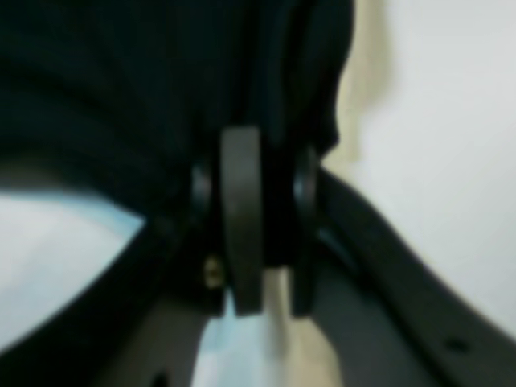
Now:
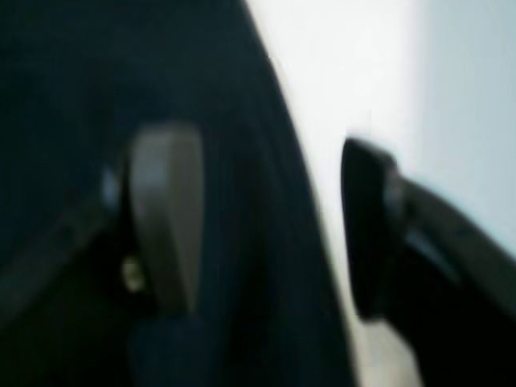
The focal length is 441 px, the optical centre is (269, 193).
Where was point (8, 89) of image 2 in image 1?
out of view
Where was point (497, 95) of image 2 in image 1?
out of view
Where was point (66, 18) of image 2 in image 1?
out of view
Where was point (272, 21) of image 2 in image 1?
out of view
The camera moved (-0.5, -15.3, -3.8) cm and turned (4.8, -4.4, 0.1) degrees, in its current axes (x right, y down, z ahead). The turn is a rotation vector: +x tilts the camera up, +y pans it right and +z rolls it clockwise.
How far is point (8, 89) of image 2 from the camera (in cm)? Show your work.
Same point in image 1: out of view, so can't triangulate
Estimated depth ≈ 15.8 cm
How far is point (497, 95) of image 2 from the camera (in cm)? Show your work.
Same point in image 1: out of view, so can't triangulate
Estimated depth ≈ 19.5 cm
